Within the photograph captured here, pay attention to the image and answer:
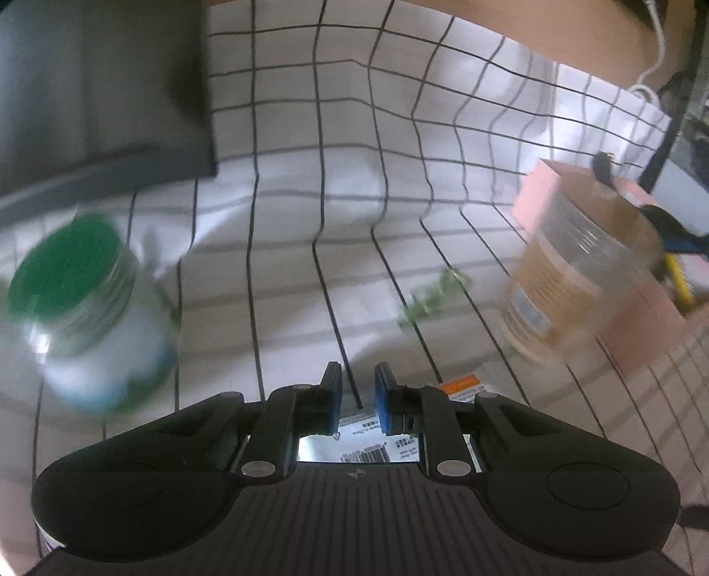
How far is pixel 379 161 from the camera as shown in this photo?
214mm

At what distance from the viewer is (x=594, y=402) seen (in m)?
0.153

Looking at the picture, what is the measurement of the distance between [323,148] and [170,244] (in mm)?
115

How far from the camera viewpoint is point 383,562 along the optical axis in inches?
1.47

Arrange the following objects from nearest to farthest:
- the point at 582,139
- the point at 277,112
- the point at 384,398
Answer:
1. the point at 384,398
2. the point at 277,112
3. the point at 582,139

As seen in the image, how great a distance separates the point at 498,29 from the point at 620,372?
0.271m

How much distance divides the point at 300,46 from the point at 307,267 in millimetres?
165

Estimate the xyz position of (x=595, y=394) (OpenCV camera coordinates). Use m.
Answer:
(0.146, 0.061, 0.156)

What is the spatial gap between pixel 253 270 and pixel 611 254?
0.640 feet

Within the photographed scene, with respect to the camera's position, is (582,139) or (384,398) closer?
(384,398)

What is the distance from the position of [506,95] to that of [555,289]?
0.654ft

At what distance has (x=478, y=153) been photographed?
0.267m

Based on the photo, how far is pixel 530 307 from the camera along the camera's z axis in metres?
0.180

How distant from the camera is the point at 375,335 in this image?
17.2 cm

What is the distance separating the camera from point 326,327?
0.172 metres

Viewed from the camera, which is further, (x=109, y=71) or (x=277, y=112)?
(x=277, y=112)

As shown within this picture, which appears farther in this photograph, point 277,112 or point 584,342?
point 277,112

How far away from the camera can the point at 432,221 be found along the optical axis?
24.5 cm

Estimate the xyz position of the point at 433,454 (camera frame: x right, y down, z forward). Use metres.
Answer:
(0.017, 0.035, 0.065)

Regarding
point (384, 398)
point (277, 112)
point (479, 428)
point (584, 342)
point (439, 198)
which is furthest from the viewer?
point (439, 198)

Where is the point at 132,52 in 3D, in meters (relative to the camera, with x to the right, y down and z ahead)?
(-0.090, -0.098, 0.084)

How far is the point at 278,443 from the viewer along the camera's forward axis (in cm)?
6.8

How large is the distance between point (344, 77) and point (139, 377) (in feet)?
0.734
